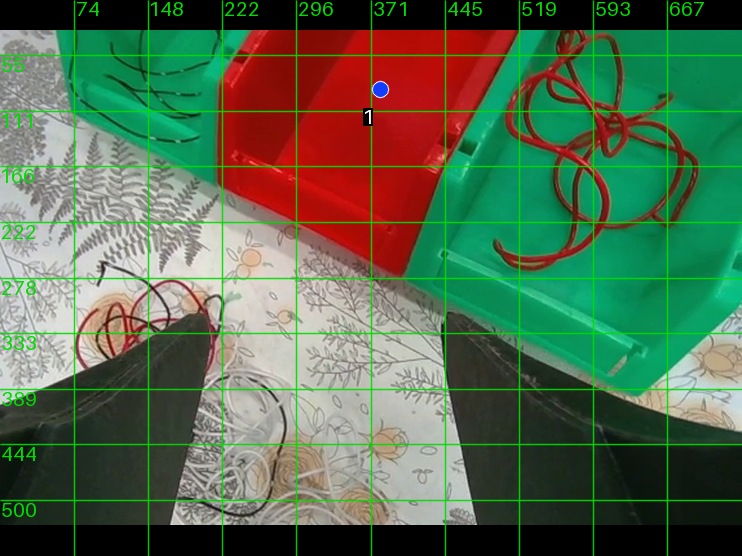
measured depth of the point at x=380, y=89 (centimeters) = 32.1
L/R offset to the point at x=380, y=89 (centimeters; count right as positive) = 3.3
